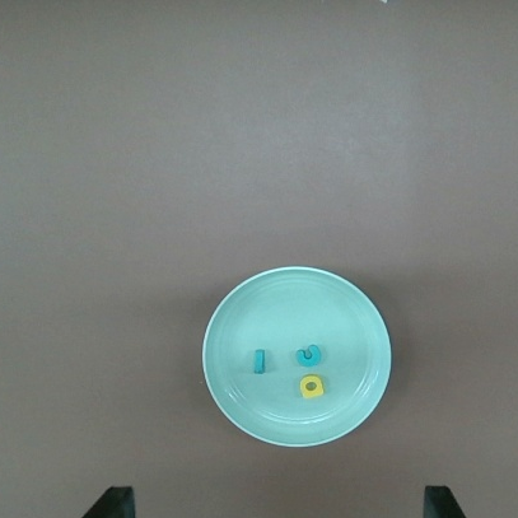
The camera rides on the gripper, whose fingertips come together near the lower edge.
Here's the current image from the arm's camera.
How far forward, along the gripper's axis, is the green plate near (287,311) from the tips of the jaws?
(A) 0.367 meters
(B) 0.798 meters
A

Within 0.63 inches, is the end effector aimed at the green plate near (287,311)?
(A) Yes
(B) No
B

